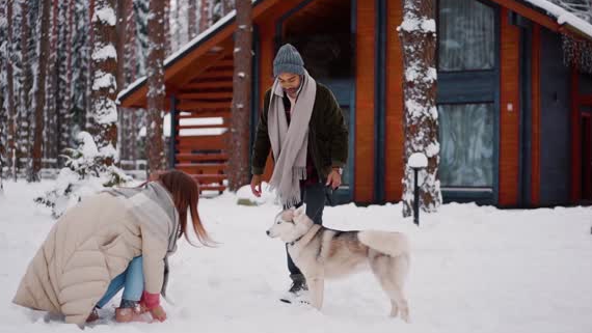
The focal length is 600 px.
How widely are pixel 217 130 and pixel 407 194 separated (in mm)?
8657

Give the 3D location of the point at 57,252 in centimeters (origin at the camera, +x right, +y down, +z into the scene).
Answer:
(-152, 55, 379)

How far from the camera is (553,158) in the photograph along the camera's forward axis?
46.4 ft

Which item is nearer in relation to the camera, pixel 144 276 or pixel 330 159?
pixel 144 276

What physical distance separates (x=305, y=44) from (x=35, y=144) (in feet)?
47.4

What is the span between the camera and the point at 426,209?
10097 mm

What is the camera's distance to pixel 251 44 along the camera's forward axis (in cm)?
1559

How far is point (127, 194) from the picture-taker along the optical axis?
13.1 ft

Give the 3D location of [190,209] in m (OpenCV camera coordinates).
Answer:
(-0.73, 0.30, 4.15)

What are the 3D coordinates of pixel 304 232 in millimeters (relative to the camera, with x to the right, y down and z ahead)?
(69, 520, 4679)

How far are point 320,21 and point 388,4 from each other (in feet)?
10.9

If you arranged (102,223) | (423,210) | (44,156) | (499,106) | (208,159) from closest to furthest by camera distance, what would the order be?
(102,223) < (423,210) < (499,106) < (208,159) < (44,156)

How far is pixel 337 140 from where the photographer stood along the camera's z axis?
4933mm

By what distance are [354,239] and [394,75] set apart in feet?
35.7

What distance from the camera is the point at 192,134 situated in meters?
17.5

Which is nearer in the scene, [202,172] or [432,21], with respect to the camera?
[432,21]

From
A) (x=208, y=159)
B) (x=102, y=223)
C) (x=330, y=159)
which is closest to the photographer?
(x=102, y=223)

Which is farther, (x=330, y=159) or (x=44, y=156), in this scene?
(x=44, y=156)

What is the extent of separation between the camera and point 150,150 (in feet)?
50.0

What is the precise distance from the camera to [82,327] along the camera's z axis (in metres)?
3.72

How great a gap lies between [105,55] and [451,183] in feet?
28.9

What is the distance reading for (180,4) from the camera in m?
42.5

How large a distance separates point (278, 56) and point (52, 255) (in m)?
2.28
